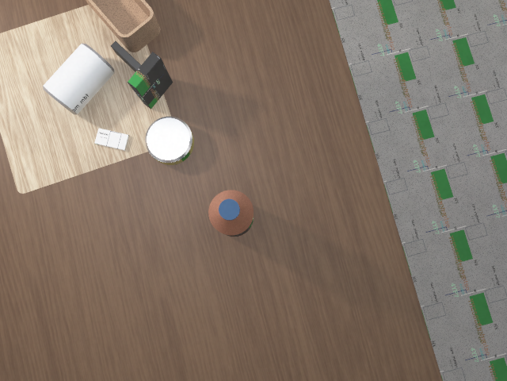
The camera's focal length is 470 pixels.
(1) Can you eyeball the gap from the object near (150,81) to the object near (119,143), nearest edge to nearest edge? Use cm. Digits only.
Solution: 6.3
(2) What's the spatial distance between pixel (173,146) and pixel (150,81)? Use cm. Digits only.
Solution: 11.9
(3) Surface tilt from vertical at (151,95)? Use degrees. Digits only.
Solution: 0
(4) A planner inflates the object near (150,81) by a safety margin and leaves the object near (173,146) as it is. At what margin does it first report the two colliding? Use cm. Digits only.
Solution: 3.3
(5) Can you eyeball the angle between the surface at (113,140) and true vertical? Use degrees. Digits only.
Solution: 90
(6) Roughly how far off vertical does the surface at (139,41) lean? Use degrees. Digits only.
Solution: 0
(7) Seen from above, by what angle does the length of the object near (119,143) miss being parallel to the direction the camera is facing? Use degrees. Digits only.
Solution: 78
